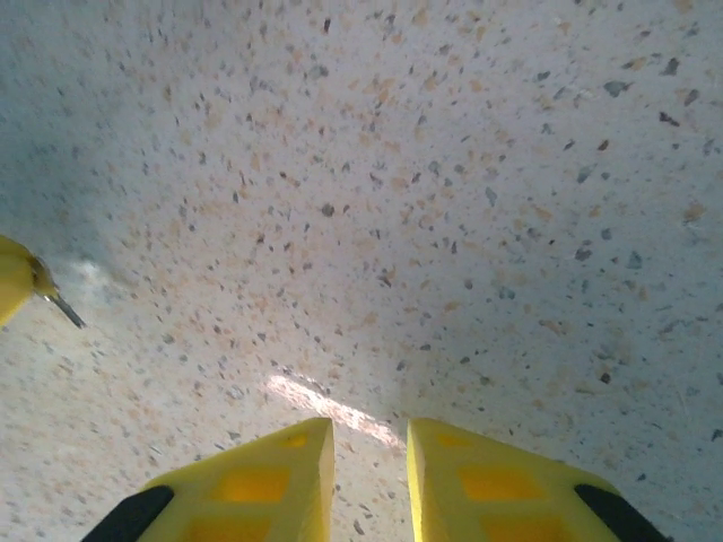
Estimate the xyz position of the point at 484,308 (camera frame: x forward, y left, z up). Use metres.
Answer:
(0.104, -0.028, -0.008)

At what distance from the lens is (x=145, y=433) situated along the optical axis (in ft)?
0.494

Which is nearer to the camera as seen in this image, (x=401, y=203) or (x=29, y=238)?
(x=401, y=203)

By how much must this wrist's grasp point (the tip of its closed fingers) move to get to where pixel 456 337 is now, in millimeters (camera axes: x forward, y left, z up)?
(14, -21, 20)

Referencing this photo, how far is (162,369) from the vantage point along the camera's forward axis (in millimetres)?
146

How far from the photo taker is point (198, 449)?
14.2 centimetres

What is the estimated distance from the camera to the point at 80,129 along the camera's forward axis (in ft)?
0.507

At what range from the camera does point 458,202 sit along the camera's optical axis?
10.5cm

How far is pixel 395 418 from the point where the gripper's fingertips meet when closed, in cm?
2.3

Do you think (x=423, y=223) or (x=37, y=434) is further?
(x=37, y=434)

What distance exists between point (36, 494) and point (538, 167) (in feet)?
0.719

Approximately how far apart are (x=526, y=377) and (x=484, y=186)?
0.148ft

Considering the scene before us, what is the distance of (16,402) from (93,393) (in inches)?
1.88

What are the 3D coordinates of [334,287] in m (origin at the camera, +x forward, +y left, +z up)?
(0.119, 0.008, -0.003)

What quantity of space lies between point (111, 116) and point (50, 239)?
5.4 cm

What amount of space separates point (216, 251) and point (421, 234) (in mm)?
64

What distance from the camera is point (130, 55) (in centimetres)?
14.3

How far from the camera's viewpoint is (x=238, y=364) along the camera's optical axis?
133mm

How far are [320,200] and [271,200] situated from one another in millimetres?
16

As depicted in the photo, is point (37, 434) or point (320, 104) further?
point (37, 434)

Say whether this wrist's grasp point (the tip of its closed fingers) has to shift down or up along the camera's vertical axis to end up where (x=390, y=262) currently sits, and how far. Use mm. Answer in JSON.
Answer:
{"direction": "up", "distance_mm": 38}

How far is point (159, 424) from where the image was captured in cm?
14.8

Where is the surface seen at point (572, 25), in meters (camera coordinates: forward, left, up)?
(0.093, -0.045, 0.053)

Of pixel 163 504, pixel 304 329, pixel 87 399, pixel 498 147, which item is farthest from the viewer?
pixel 87 399

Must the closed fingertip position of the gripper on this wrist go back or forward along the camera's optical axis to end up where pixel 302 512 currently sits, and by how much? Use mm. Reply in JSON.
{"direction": "back", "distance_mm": 35}

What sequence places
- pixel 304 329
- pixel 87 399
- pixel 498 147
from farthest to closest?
pixel 87 399, pixel 304 329, pixel 498 147

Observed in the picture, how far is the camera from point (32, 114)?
165 millimetres
